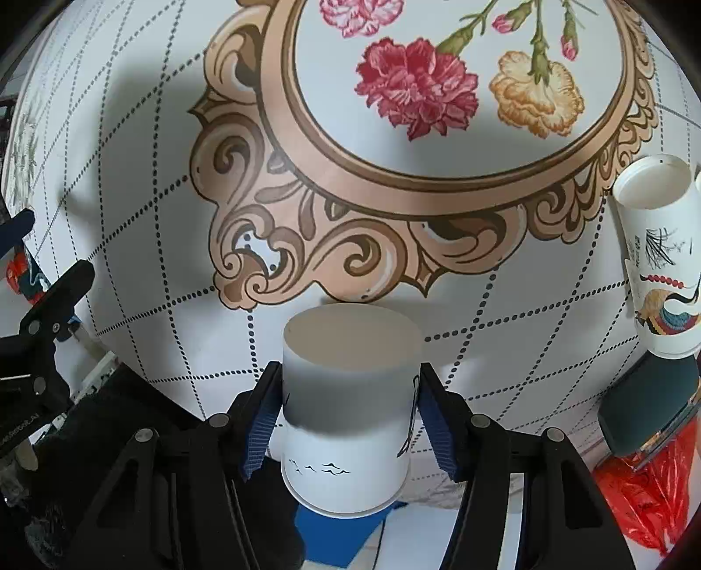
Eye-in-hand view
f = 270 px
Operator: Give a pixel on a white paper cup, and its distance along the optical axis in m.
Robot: [348, 407], 0.085 m
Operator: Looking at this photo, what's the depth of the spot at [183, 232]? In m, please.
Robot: 0.128
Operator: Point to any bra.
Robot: No bra in this image
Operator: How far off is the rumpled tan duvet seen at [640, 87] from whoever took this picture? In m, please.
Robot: No rumpled tan duvet in view
